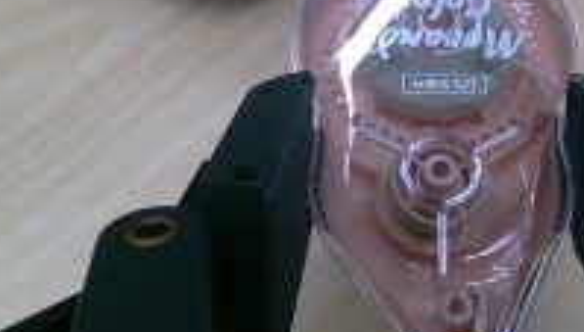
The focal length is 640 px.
Length of the straight line joining the pink correction tape dispenser at pixel (432,168) and the surface at (315,89)? (in centimeters)
Answer:
about 2.3 centimetres
Length of the straight line joining the surface at (80,210) and the surface at (573,154)? (in centimeters)
Answer:
about 11.7 centimetres
Length of the straight line joining the surface at (338,121) and the surface at (497,277)? (in centimeters)
Answer:
about 3.3 centimetres
Length of the straight line joining the surface at (253,321) and the surface at (520,171)? (in centimeters)
Answer:
about 4.5 centimetres
Estimate how far from the lens the pink correction tape dispenser at pixel (432,168) is. (in centimeters)
Answer:
about 9.4 centimetres
